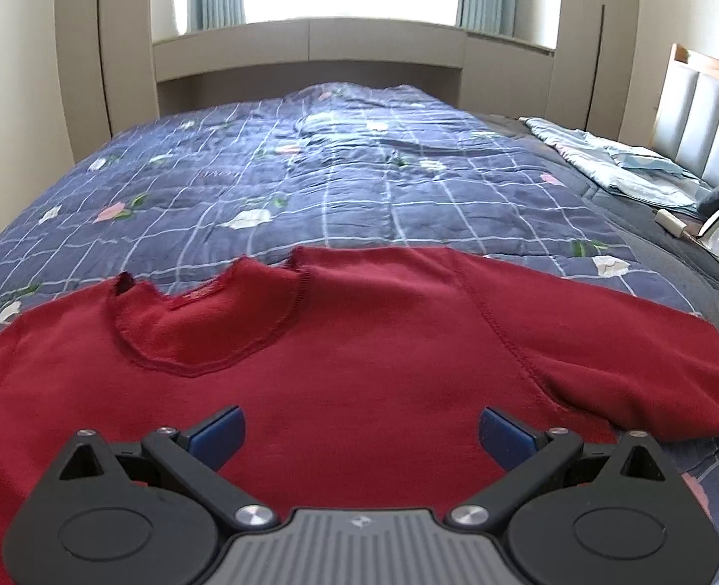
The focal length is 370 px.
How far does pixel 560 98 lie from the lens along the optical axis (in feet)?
4.835

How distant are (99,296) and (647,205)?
2.929ft

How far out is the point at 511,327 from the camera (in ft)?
0.696

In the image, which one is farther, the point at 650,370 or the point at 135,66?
the point at 135,66

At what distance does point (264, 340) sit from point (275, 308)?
0.024 metres

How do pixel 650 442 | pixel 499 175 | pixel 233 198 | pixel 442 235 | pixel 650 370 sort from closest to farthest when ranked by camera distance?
pixel 650 442
pixel 650 370
pixel 442 235
pixel 233 198
pixel 499 175

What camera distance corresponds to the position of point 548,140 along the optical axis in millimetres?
833

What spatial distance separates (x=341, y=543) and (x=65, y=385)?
0.224m

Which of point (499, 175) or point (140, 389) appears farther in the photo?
point (499, 175)

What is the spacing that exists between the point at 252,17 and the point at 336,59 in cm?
72.0

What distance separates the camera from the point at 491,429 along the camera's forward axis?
0.405 feet

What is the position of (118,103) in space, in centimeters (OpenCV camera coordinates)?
(-110.4, -89.5, 126.7)

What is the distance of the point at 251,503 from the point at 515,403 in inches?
5.90

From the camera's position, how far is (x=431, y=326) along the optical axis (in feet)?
0.693

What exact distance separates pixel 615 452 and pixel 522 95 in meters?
1.867

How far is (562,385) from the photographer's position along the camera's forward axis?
0.575 ft

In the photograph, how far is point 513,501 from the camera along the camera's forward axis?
0.061 meters

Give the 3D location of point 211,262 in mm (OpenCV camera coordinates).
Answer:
(-129, -27, 303)

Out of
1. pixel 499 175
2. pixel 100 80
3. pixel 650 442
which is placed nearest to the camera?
pixel 650 442

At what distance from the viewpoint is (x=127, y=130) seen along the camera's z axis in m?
0.911

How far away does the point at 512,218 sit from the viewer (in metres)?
0.356

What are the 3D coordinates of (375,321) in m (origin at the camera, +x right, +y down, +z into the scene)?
(0.009, 0.017, 0.217)

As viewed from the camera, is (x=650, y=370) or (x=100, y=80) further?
(x=100, y=80)
